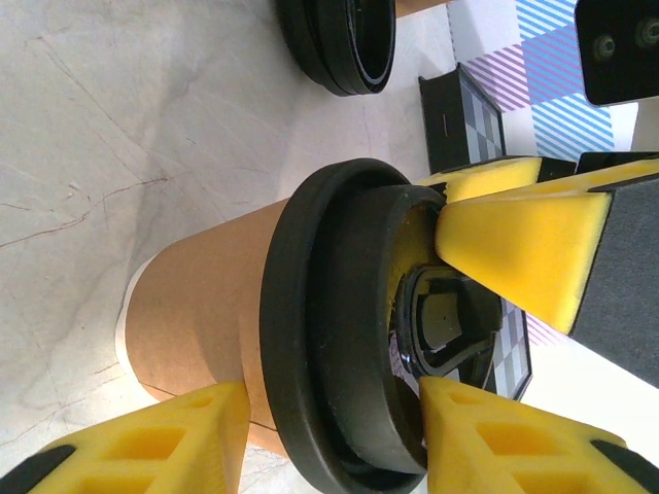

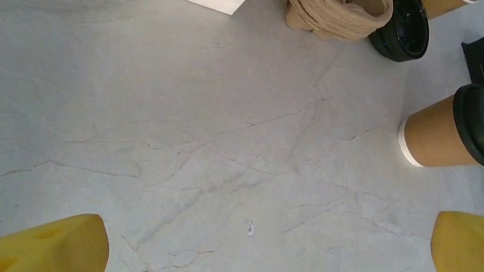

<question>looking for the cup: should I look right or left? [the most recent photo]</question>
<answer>Right.</answer>
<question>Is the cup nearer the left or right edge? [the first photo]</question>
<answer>Left.</answer>
